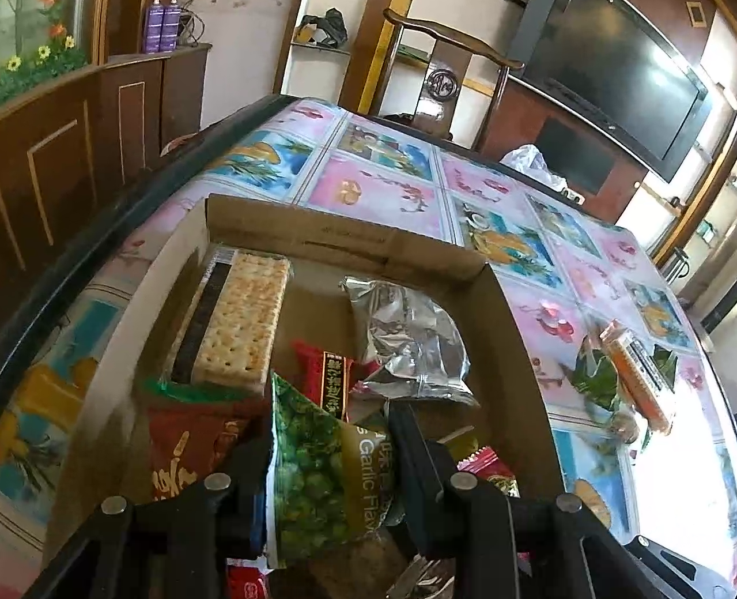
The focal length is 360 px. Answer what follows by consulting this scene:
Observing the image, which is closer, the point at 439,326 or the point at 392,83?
the point at 439,326

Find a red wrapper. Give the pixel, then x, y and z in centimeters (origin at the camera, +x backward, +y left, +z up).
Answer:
(328,373), at (-16.0, 1.8, -3.4)

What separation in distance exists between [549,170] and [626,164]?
1.714ft

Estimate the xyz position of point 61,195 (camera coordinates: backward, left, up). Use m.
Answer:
(-0.753, 0.934, 0.344)

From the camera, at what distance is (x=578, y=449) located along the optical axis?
200 mm

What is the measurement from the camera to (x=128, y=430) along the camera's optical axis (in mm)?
124

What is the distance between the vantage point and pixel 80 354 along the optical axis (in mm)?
140

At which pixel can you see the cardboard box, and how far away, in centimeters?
[343, 244], 23.6 centimeters

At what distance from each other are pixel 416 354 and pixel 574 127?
5.881 feet

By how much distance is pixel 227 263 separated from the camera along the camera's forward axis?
188 mm

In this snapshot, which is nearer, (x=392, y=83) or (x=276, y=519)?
(x=276, y=519)

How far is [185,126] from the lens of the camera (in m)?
1.279

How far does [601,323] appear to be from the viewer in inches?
12.85

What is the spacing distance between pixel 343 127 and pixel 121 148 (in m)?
1.031

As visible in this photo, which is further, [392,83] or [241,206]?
[392,83]

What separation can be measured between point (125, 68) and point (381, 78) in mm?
848

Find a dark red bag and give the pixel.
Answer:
[187, 440]

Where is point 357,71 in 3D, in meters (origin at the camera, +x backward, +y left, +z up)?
(-1.217, 0.026, 0.920)

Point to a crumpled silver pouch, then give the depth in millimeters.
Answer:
(409,336), 188 millimeters

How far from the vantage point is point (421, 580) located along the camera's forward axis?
93mm

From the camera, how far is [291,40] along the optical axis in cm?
103.5
